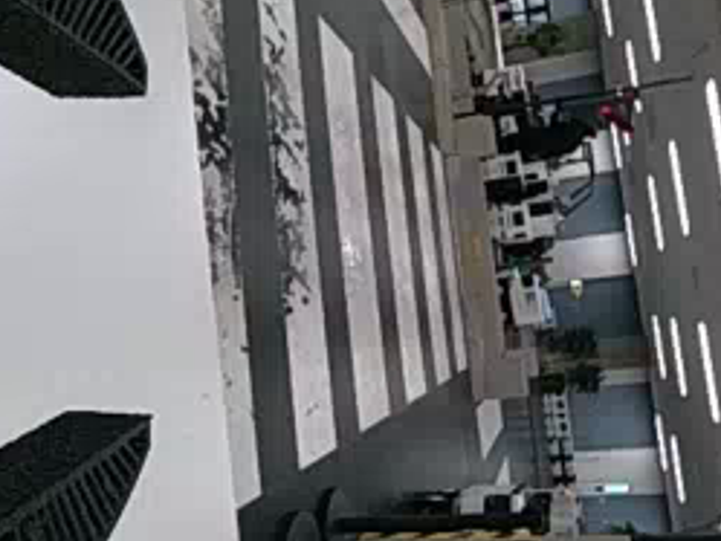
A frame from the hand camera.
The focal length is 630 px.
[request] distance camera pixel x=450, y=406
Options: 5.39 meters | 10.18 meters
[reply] 5.39 meters
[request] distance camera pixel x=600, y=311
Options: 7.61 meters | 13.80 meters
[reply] 13.80 meters
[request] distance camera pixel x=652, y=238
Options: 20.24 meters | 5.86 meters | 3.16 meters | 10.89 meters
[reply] 10.89 meters
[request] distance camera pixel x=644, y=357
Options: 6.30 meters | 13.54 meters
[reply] 13.54 meters
